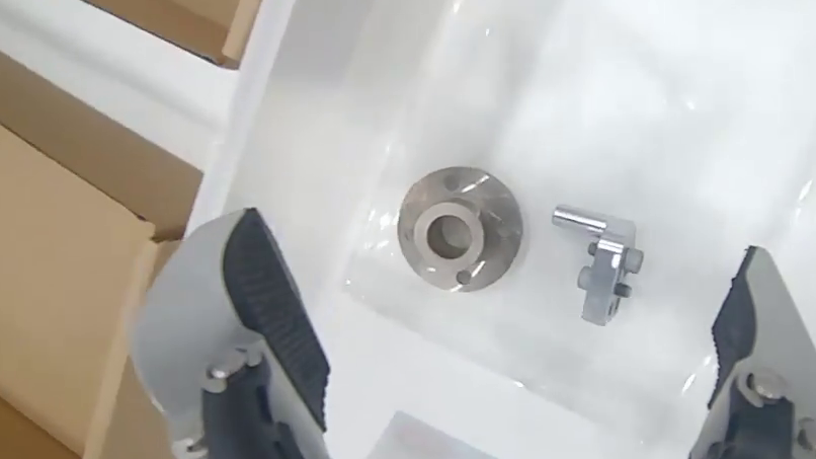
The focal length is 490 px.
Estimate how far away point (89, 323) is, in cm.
26.3
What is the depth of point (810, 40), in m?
0.18
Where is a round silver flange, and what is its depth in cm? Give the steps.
Pixel: (461, 223)
Edge pixels: (397, 229), (522, 229)
Span in pixels = 522 − 397 = 125 px
Real span ≈ 5.4 cm
Depth = focal length × real span ÷ span in pixels = 490 × 5.4 ÷ 125 = 21.2 cm
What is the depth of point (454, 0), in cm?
20.5
